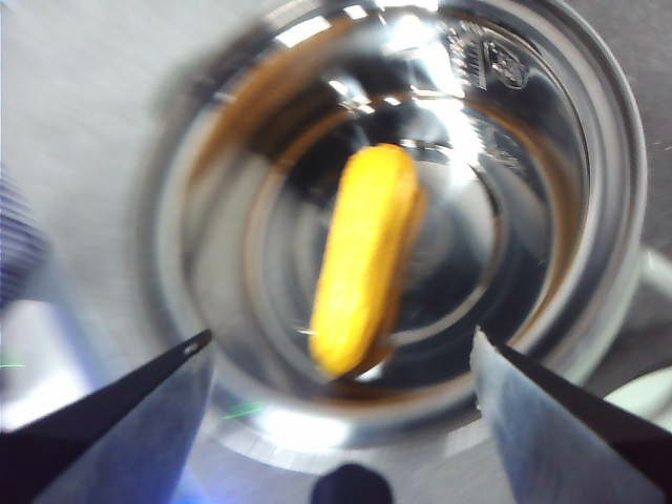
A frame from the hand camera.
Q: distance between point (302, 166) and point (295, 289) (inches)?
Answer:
3.2
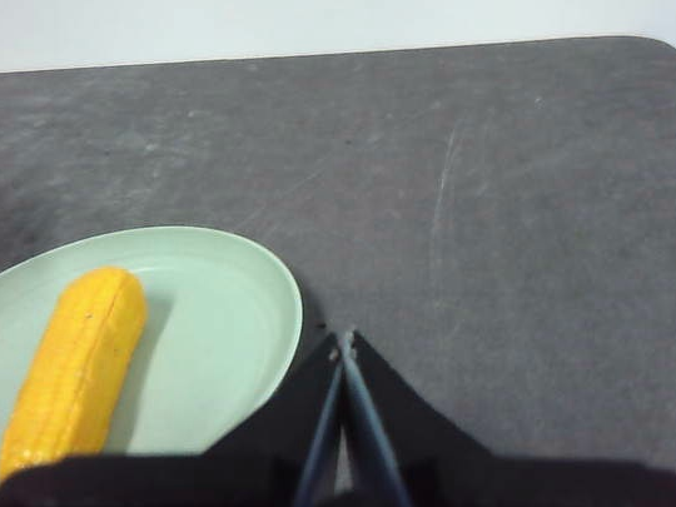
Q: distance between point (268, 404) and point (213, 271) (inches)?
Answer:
10.3
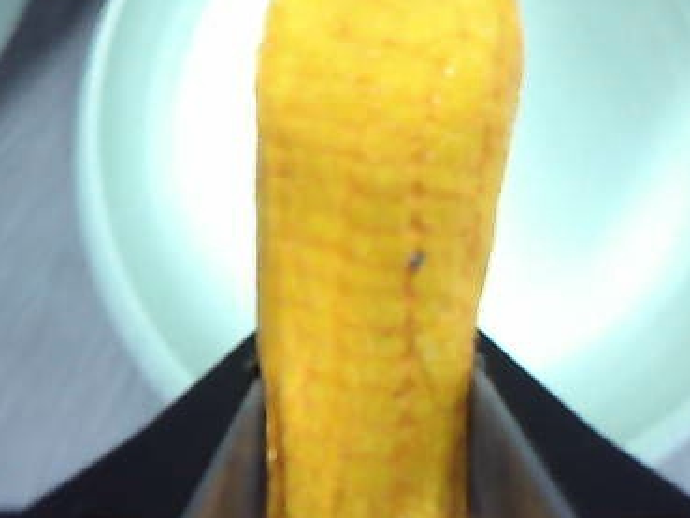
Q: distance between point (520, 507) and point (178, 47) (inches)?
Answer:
7.0
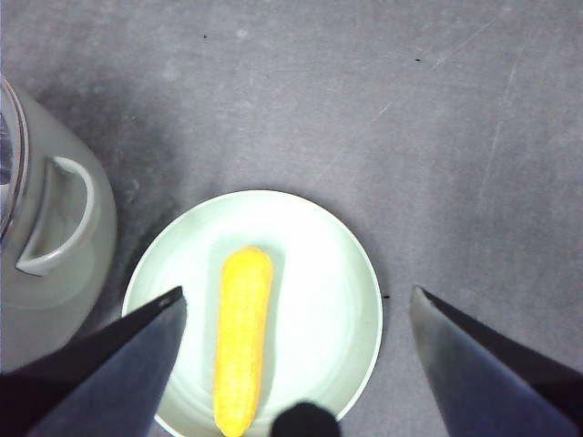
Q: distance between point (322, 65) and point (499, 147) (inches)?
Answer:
7.5
